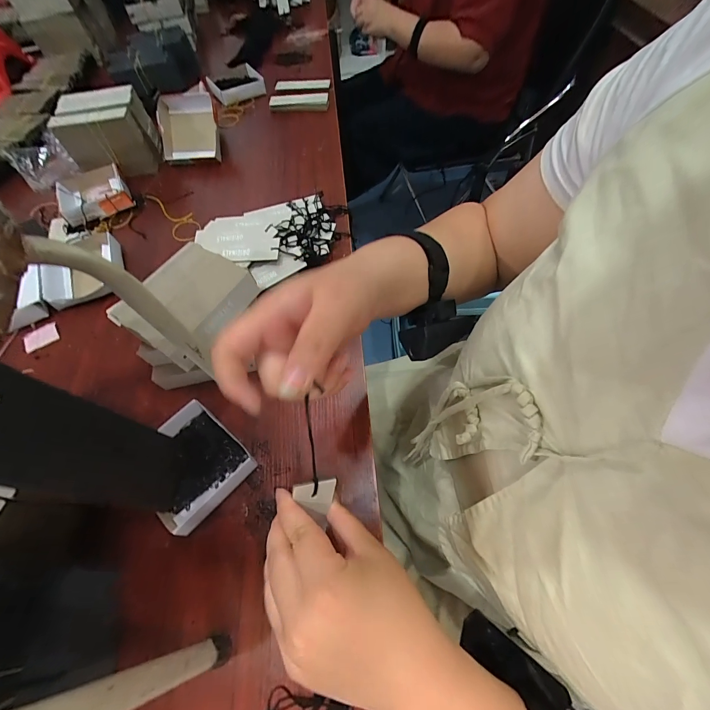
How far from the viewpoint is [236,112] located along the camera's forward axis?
0.798 meters

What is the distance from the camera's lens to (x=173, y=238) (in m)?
0.575

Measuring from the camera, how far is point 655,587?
13.9 centimetres

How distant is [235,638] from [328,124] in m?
0.930

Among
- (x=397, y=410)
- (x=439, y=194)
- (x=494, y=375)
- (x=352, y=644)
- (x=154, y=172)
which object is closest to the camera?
(x=352, y=644)

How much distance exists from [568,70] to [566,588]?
127.7 centimetres

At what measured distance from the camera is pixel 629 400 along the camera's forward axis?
158mm

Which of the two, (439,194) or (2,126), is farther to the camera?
(439,194)

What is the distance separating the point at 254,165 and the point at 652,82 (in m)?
0.783

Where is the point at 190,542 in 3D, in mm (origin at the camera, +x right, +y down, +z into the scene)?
(-167, 191, 343)

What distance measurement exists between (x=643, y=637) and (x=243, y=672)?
0.308 meters

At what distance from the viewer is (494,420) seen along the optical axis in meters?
0.215

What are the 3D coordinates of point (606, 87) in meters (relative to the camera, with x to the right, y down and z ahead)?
(0.165, -0.175, 0.221)

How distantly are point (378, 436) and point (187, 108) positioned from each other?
2.409ft

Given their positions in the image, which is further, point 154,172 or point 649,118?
point 154,172

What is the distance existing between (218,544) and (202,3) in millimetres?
1665

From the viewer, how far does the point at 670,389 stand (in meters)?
0.148

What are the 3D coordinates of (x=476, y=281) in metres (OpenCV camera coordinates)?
(0.121, -0.074, 0.337)

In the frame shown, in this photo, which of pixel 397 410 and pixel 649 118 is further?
pixel 397 410

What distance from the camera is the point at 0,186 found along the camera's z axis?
69.6 cm

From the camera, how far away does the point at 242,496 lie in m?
0.363

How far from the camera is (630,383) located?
0.519 ft

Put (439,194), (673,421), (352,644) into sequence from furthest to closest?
(439,194), (352,644), (673,421)
